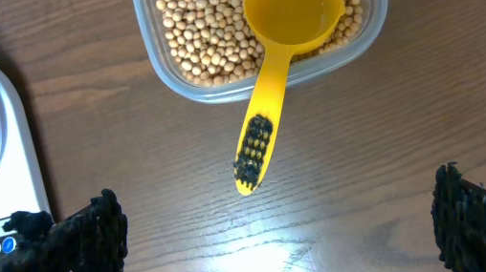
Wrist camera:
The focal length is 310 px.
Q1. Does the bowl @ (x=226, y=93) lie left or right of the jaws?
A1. Hmm, left.

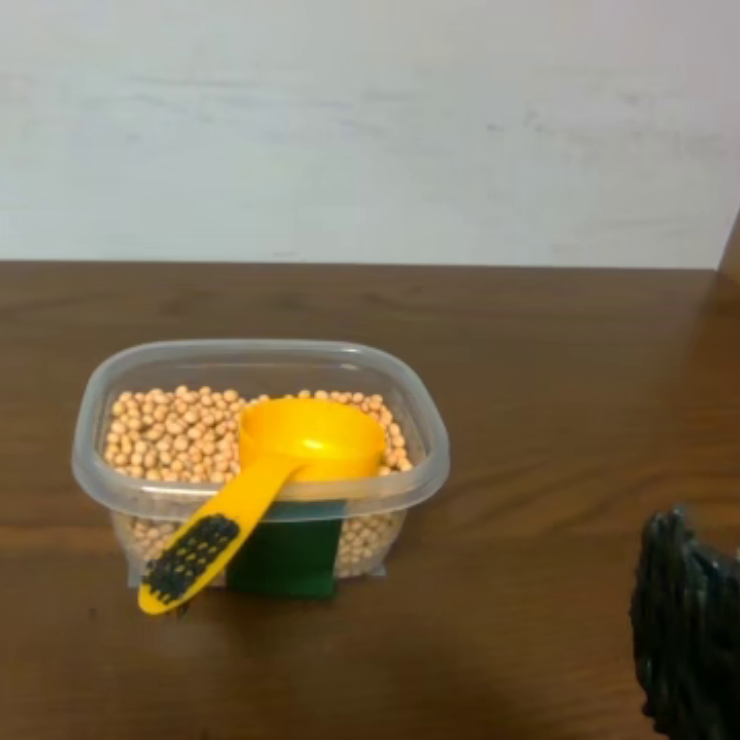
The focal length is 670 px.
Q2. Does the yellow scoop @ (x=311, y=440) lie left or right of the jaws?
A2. Hmm, right.

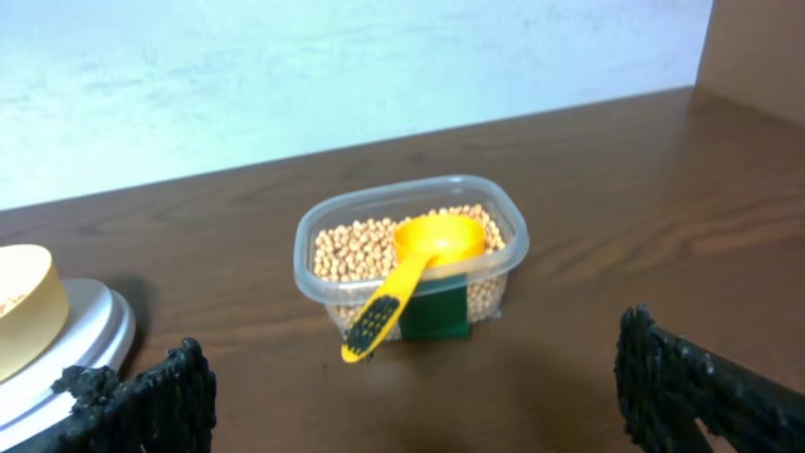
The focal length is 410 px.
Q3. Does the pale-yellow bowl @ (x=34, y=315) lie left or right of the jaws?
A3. Hmm, left.

